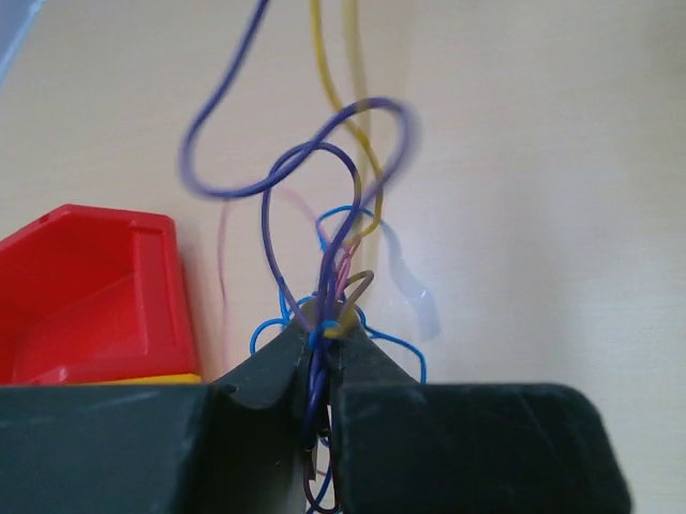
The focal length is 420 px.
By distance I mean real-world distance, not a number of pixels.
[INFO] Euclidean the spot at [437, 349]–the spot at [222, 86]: 0.311 m
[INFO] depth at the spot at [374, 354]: 0.095 m
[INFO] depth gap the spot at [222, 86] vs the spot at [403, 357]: 0.148 m
